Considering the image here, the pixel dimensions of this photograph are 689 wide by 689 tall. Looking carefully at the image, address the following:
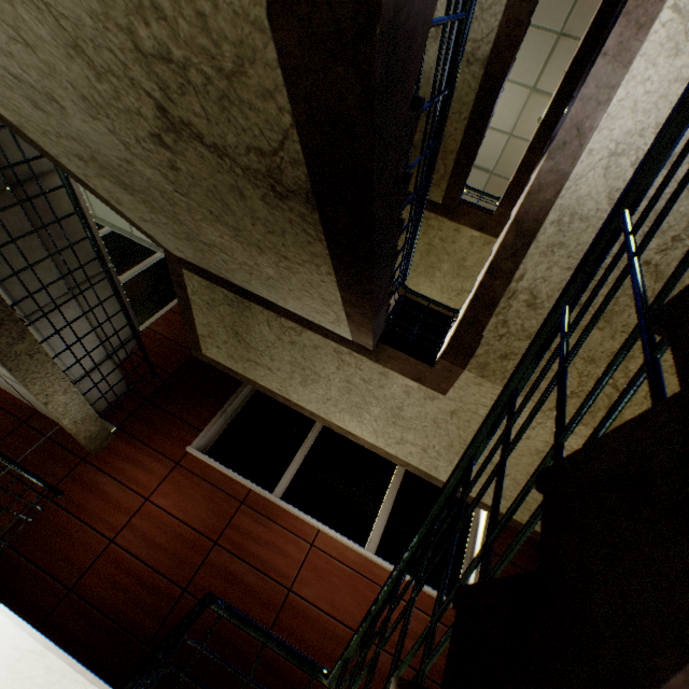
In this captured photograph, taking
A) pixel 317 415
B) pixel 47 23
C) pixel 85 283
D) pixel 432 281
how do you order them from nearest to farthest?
pixel 47 23 → pixel 85 283 → pixel 317 415 → pixel 432 281

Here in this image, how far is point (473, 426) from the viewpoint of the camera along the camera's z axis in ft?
12.0

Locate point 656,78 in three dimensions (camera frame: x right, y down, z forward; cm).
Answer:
(217, -186, 240)

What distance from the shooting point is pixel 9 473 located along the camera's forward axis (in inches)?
161

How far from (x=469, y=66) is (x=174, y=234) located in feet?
11.1

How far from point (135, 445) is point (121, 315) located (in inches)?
67.1

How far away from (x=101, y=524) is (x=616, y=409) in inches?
198

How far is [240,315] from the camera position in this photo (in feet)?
13.8

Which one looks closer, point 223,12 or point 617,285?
point 223,12

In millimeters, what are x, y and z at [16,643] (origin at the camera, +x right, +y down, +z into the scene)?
(-2713, 2473, 2852)

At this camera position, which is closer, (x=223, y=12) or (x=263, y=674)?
(x=223, y=12)

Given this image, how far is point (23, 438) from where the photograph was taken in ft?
14.3

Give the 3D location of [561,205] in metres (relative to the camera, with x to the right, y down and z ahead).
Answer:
(1.70, -1.10, 2.71)

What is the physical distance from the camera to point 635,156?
252cm

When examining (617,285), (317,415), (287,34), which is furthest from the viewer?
(317,415)

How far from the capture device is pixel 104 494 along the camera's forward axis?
4125 mm

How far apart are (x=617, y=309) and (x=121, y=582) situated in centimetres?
541

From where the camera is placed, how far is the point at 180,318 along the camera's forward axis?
235 inches

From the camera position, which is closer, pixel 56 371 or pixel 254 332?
pixel 56 371

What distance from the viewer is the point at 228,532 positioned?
4.09 meters

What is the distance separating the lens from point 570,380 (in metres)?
2.96

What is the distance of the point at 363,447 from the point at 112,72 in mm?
4908

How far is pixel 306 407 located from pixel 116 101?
420cm
